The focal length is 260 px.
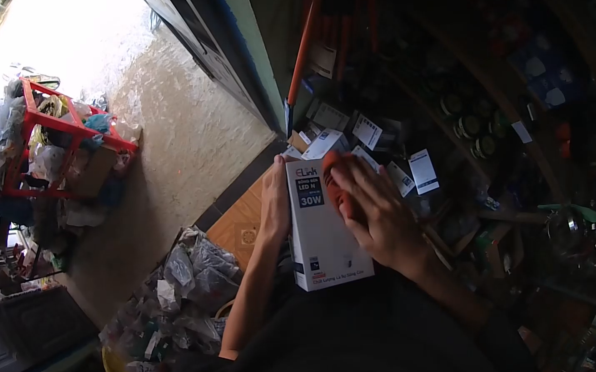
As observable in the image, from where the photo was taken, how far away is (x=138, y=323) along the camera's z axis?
3.527ft

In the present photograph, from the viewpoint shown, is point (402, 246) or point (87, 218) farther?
point (87, 218)

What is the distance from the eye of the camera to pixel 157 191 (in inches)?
57.27

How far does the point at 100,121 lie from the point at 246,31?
47.36 inches

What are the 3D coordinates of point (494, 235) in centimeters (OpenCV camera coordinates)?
(94.9, 23.6, 94.6)

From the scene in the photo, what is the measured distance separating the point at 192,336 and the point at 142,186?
997mm

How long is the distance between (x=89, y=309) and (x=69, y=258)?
449 mm

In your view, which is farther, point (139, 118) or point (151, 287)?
point (139, 118)

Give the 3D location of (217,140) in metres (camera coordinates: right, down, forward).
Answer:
(-0.479, -0.273, 1.467)

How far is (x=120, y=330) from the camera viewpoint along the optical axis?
4.184 feet

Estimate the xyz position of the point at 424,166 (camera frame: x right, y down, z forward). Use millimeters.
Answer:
(535, -82, 983)

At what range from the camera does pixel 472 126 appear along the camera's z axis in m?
0.752

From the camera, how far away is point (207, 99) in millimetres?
1480

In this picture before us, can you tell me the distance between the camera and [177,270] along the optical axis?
3.773 feet

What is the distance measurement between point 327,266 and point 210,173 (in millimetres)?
1286

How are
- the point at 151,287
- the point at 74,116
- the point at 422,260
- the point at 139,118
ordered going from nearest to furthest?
the point at 422,260 → the point at 74,116 → the point at 151,287 → the point at 139,118

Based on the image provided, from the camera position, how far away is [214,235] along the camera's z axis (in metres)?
1.398

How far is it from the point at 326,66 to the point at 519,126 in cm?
55.6

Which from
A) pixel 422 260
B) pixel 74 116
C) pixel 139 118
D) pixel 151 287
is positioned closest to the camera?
pixel 422 260

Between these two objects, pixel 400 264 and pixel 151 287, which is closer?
pixel 400 264

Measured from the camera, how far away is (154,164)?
145.2 cm

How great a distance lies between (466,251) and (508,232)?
32.8 cm

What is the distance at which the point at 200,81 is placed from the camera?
1467mm
